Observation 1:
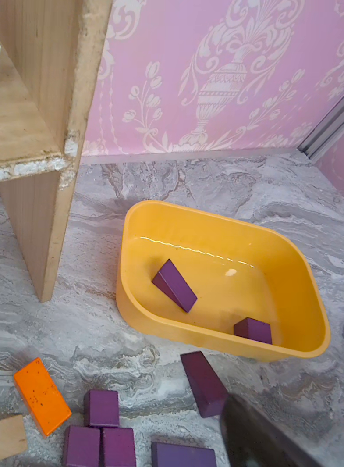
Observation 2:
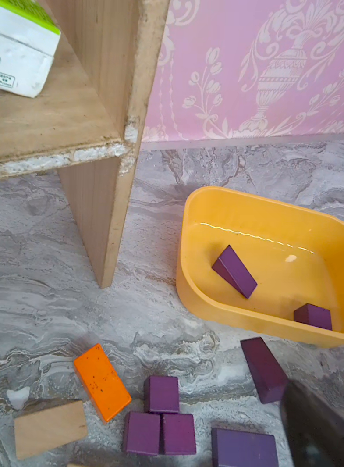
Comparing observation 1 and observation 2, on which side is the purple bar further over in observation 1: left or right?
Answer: left
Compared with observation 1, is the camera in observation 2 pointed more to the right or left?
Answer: left
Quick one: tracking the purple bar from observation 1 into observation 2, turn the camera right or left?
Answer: right
